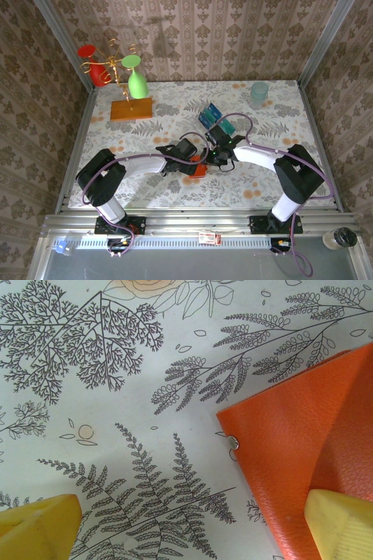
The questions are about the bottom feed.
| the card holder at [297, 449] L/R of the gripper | Right |
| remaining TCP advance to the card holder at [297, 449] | 0.7cm |
